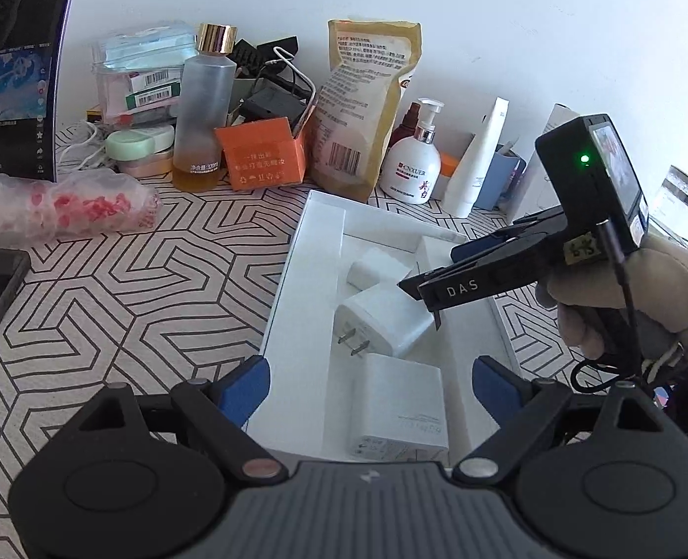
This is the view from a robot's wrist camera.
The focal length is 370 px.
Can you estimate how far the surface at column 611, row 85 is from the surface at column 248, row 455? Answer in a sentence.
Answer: That's roughly 753mm.
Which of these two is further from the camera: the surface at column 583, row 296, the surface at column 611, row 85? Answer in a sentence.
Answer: The more distant is the surface at column 611, row 85.
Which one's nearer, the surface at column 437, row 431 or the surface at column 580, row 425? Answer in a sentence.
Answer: The surface at column 580, row 425 is in front.
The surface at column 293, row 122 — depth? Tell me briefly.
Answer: Looks like 359mm.
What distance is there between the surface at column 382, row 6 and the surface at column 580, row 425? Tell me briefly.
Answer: ~577mm
